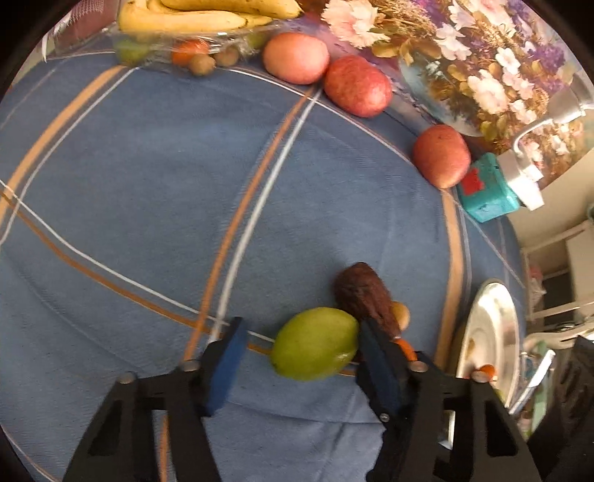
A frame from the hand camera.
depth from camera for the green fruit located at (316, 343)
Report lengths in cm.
10.1
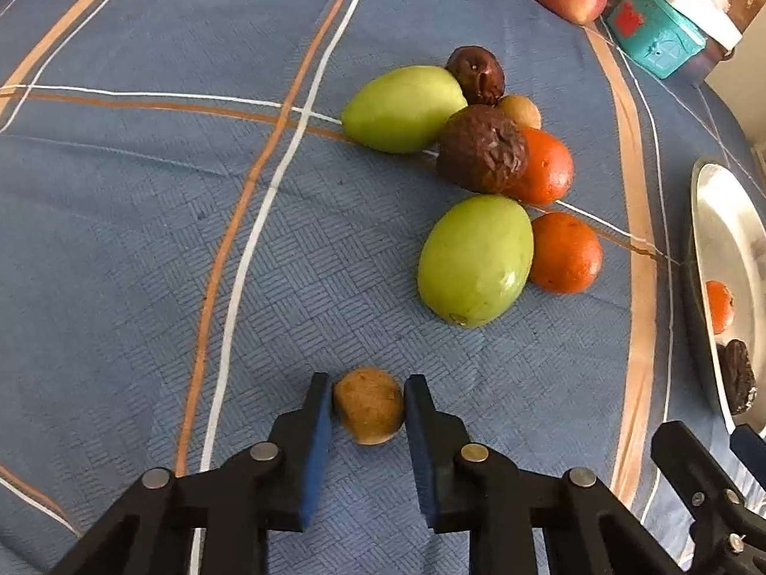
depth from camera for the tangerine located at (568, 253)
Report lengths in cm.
12.6
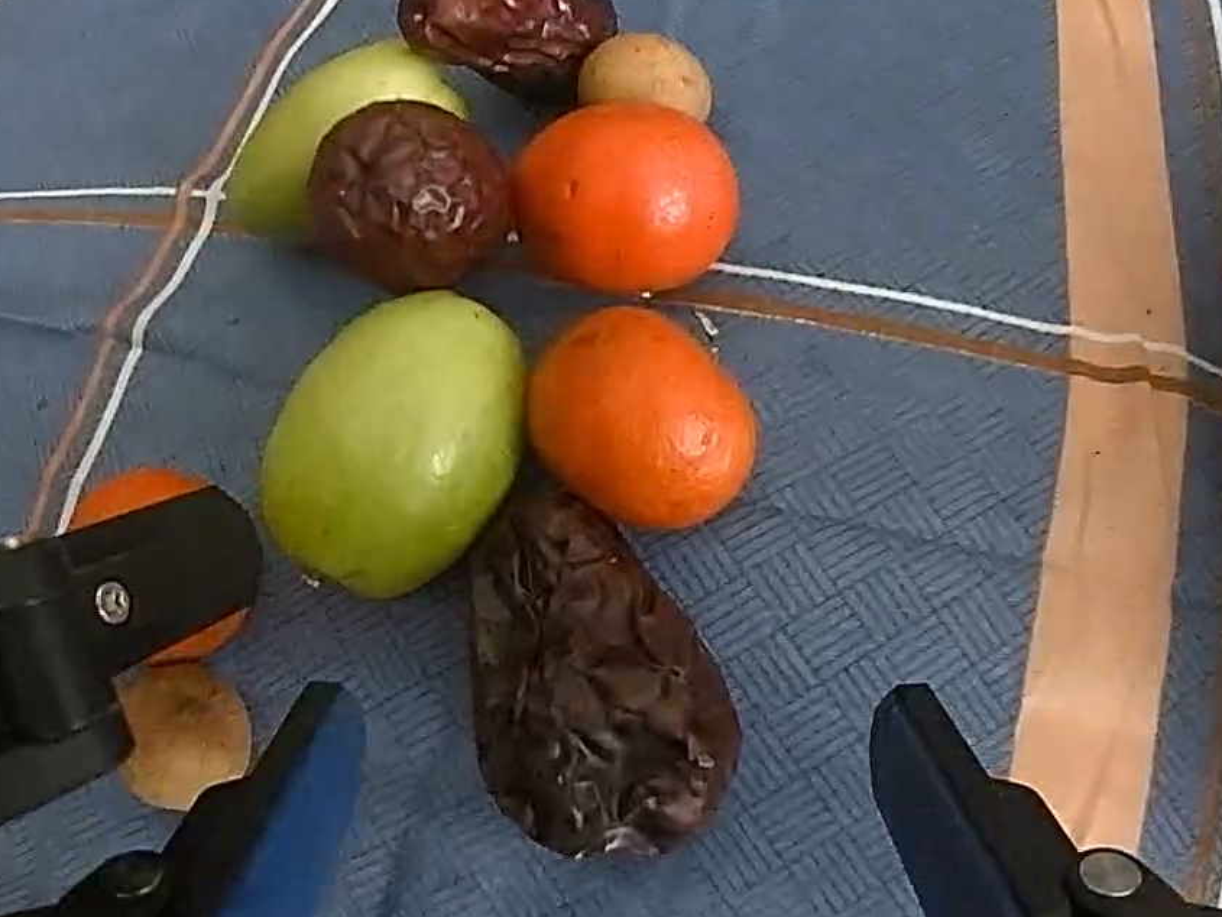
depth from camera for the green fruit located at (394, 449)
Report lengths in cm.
12.7
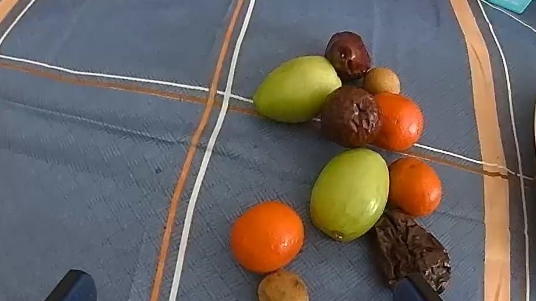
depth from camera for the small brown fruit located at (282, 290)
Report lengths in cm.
16.1
